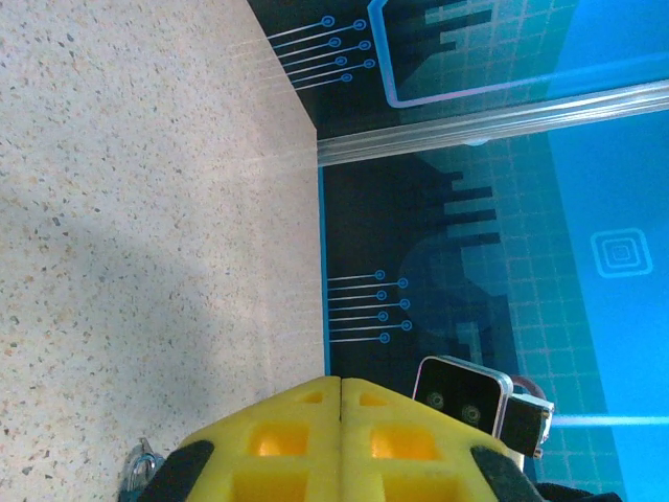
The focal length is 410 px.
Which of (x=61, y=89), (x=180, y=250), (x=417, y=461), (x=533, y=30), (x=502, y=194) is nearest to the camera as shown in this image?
(x=417, y=461)

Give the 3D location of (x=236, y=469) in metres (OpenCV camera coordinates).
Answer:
(-0.014, 0.032, 0.059)

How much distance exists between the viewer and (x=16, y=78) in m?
0.191

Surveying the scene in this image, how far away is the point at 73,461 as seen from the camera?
7.76 inches

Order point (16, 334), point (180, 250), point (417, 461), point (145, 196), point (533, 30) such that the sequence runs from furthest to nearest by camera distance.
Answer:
point (533, 30) → point (180, 250) → point (145, 196) → point (16, 334) → point (417, 461)

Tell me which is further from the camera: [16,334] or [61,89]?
[61,89]

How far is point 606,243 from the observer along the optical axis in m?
0.646

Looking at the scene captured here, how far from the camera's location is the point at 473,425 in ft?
0.639

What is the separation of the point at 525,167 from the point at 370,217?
0.932 feet

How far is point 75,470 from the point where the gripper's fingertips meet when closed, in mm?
181

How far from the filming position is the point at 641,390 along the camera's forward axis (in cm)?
58.2

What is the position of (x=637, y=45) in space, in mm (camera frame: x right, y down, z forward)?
(444, -301, 592)

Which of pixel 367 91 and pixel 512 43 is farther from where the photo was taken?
pixel 367 91

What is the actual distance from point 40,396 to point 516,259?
2.161 ft

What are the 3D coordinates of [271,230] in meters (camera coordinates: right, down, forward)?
(-0.075, -0.023, 0.484)

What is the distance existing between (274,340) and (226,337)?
10.9 centimetres

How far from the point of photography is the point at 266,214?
18.70 inches

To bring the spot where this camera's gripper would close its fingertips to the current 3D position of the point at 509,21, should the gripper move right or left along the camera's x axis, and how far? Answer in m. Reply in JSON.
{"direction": "right", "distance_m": 0.235}

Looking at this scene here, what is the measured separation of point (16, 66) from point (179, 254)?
0.147 m

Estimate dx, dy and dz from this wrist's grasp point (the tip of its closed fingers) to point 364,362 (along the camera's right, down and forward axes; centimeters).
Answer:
(4.9, 15.6, 59.8)

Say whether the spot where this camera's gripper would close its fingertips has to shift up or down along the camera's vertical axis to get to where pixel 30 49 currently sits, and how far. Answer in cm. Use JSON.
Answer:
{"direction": "up", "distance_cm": 13.4}

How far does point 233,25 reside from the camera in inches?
17.43

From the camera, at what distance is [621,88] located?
674 millimetres

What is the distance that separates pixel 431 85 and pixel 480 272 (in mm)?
318

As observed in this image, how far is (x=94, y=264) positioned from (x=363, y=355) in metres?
0.533

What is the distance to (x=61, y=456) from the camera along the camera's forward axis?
19.1 cm

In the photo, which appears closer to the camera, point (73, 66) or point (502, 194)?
point (73, 66)
